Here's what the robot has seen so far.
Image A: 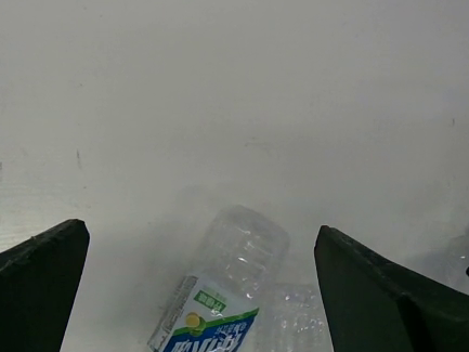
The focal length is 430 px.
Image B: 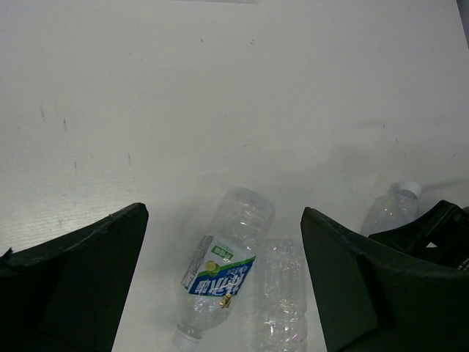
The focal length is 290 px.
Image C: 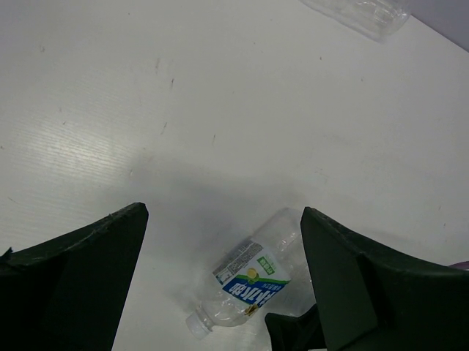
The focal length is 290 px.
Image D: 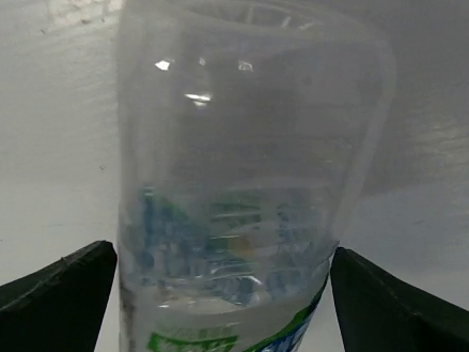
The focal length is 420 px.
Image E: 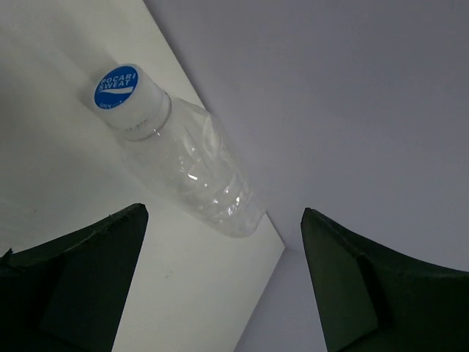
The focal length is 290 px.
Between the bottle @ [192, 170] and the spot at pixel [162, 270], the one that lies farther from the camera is the spot at pixel [162, 270].
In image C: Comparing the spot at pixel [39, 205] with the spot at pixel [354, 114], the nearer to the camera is the spot at pixel [39, 205].
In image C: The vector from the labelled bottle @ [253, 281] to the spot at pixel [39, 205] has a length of 24.9 cm.
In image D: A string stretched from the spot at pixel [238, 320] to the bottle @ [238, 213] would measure 3.2 cm.
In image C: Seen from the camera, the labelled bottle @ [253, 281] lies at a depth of 32.6 cm.
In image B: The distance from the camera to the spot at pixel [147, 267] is 35.3 cm.
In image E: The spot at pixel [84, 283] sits 9.2 cm from the camera.
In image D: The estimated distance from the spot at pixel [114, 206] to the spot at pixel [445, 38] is 13.7 cm.
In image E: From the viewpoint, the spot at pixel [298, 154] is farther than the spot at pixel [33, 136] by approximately 12.4 cm.
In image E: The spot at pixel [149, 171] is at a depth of 20.5 cm.
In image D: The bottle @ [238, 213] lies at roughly 13.1 cm from the camera.
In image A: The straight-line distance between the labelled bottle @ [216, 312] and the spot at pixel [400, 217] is 25.1 cm.
